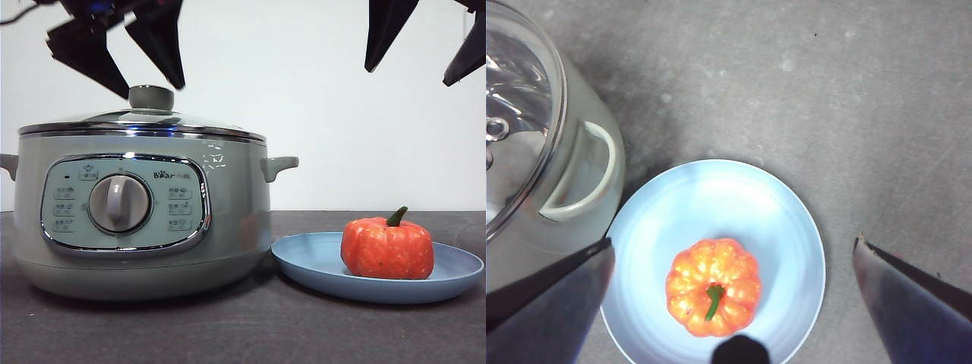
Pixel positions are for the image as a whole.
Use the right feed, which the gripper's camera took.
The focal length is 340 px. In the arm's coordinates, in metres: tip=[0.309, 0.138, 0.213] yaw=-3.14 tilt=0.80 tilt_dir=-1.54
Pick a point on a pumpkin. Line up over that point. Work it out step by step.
Pumpkin: at (713, 286)
Where the gripper would land: (737, 292)
Error right in the image ≈ -0.018 m
Error up in the image ≈ 0.005 m
Image right, in the arm's axes = (cos(yaw), sin(yaw)) = (cos(-3.14), sin(-3.14)) = (-1.000, -0.002)
Image up, in the arm's axes = (-sin(yaw), cos(yaw)) = (0.002, -1.000)
Move = error right * image right + error up * image up = -0.018 * (-1.000, -0.002) + 0.005 * (0.002, -1.000) = (0.018, -0.005) m
New position = tip + move = (0.309, 0.138) + (0.018, -0.005) = (0.327, 0.133) m
Distance to move = sqrt(0.018^2 + (-0.005)^2) = 0.019 m
Already lined up (within 0.02 m)? 0.019 < 0.02, so yes
